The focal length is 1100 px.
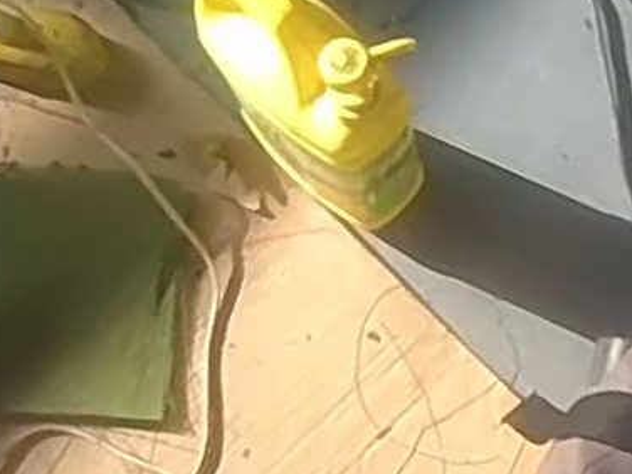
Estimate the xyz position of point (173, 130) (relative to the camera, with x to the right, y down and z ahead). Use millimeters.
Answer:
(-107, -82, 874)

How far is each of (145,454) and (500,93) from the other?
0.39 metres

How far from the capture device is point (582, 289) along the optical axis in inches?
32.36

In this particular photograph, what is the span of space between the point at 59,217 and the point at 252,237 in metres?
0.14

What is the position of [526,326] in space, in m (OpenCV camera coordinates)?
(0.156, 0.067, 0.803)

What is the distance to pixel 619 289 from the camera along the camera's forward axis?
2.683 ft

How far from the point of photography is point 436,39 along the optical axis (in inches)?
35.27

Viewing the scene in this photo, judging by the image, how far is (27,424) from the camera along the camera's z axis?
0.82 m

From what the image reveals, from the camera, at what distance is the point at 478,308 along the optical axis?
80.9cm

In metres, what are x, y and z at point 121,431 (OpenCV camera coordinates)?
(-0.137, 0.140, 0.813)

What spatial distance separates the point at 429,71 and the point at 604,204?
0.579 ft

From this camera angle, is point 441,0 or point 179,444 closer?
point 179,444

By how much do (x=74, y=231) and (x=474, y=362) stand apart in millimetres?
314

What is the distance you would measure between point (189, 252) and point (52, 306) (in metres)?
0.10

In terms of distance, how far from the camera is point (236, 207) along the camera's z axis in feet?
2.81

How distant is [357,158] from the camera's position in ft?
2.23

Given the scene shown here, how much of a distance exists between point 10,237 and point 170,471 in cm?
21.0

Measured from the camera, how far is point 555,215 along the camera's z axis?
0.82 metres

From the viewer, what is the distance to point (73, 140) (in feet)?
2.91

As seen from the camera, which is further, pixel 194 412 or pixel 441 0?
pixel 441 0
